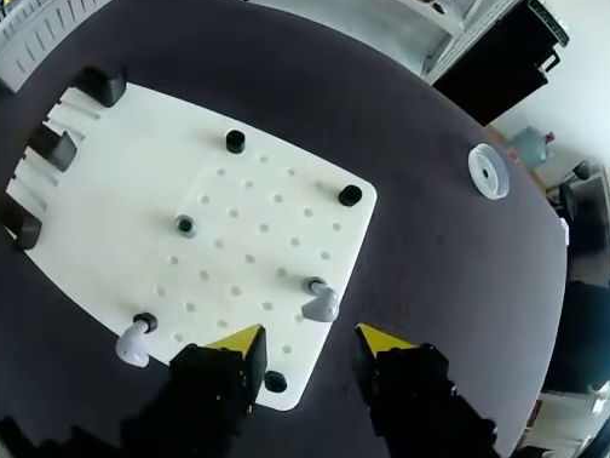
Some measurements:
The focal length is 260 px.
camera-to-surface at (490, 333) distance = 183 millimetres
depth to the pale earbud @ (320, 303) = 115 millimetres
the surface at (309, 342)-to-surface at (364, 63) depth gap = 73 millimetres
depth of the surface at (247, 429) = 124 millimetres
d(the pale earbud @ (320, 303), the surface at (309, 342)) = 44 millimetres
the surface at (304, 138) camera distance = 178 millimetres
